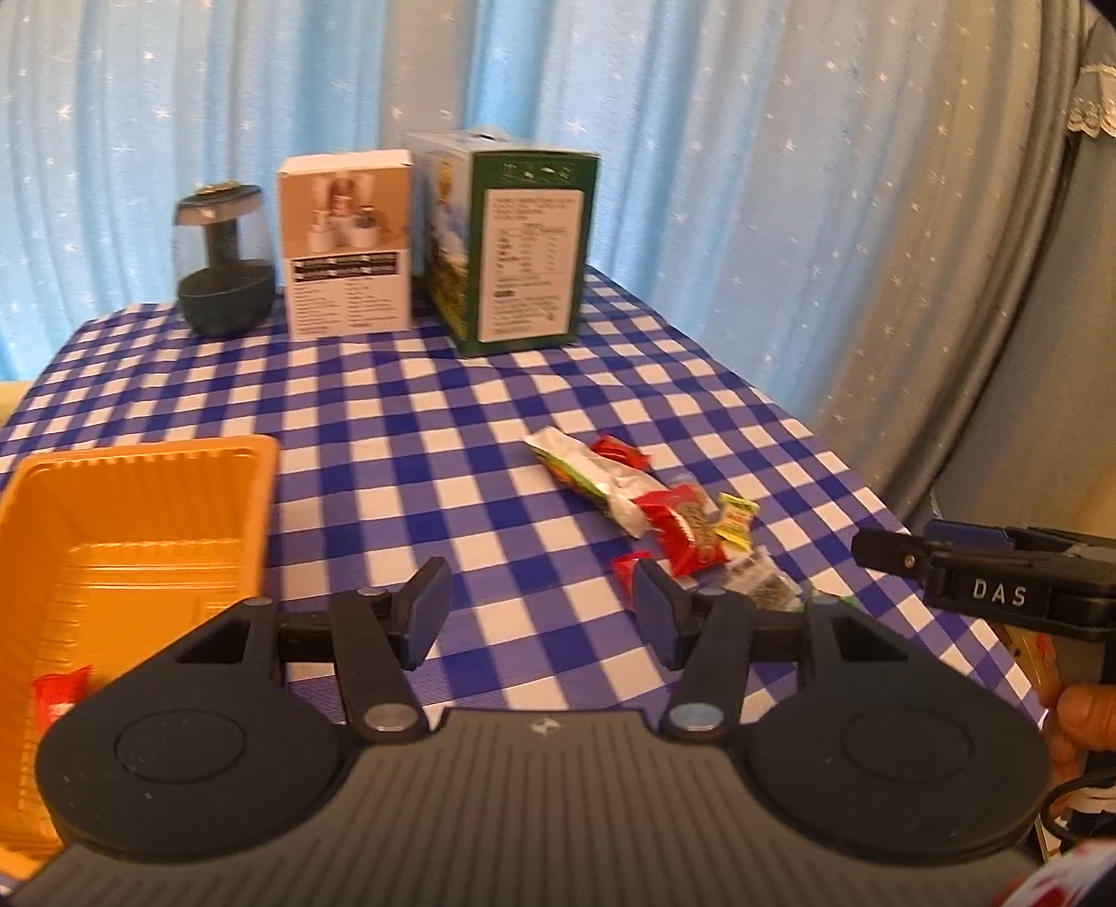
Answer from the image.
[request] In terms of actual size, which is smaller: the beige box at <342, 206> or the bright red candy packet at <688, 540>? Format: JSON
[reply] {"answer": "bright red candy packet"}
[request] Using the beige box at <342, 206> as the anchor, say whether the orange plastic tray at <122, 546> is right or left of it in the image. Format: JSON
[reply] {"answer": "left"}
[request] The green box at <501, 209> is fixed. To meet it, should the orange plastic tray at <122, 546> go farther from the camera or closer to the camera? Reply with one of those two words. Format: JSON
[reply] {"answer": "farther"}
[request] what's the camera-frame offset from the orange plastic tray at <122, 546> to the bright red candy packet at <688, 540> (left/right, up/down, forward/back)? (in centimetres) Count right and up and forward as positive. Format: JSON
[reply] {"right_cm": 38.1, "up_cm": 1.1, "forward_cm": 4.8}
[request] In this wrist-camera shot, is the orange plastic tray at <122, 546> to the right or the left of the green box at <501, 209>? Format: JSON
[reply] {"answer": "left"}
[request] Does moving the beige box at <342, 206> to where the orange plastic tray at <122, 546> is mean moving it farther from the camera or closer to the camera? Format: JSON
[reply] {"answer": "closer"}
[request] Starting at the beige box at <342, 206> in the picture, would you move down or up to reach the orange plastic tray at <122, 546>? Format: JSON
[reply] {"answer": "down"}
